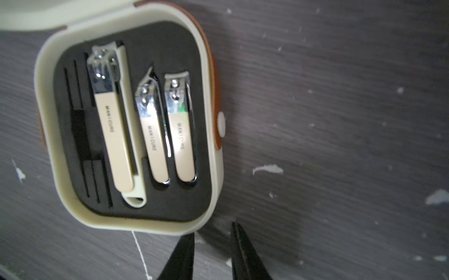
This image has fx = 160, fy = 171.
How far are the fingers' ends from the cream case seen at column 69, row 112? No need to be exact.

about 11 centimeters

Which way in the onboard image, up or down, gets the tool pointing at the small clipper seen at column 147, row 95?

up

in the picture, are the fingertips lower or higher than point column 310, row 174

lower

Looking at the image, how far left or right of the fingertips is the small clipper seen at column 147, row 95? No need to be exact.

left by 4 centimeters

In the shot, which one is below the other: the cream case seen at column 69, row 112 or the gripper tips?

the gripper tips

